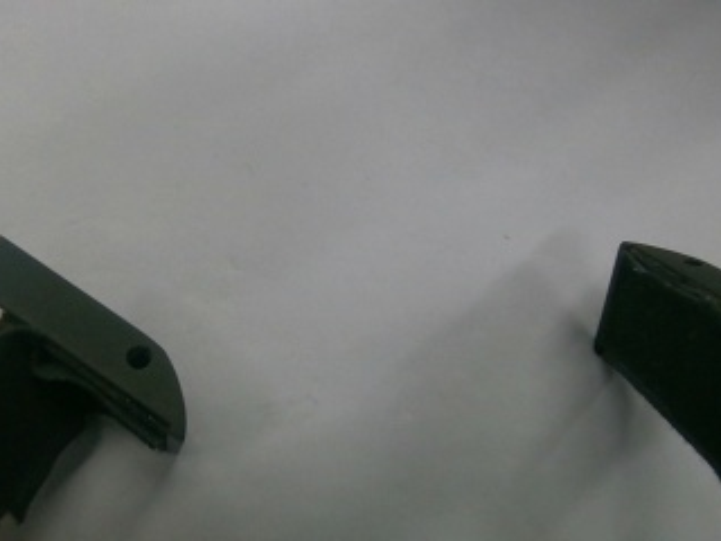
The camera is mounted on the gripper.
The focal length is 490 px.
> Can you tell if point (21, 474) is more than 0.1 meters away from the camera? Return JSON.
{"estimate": false}
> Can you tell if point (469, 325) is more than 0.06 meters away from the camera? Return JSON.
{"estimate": true}
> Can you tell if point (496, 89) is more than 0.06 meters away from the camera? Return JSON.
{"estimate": true}
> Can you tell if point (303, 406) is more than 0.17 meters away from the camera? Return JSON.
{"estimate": false}
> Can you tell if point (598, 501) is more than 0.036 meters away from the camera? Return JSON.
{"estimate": true}
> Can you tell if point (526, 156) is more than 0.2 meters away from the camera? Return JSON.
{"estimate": false}
